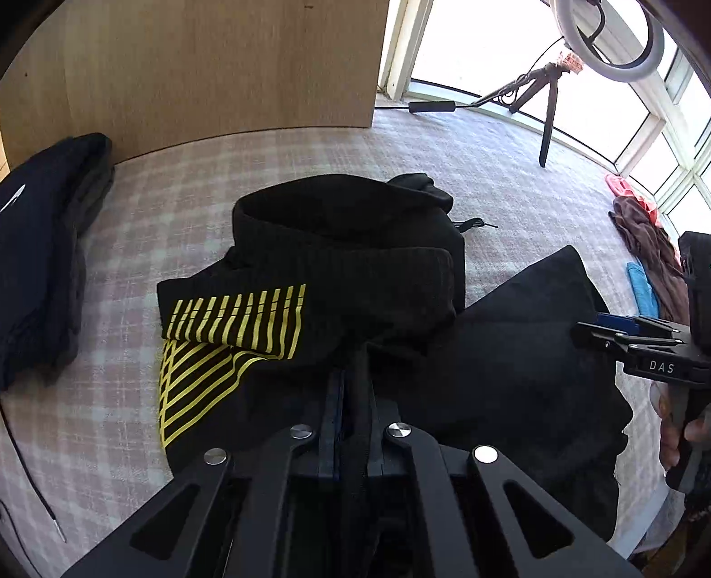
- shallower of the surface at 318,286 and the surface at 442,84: surface at 318,286
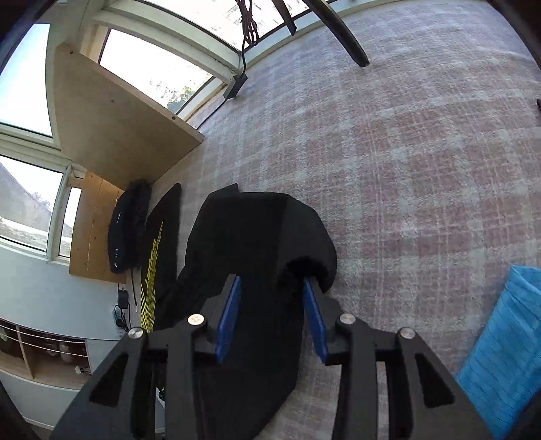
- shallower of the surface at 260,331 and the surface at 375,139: surface at 375,139
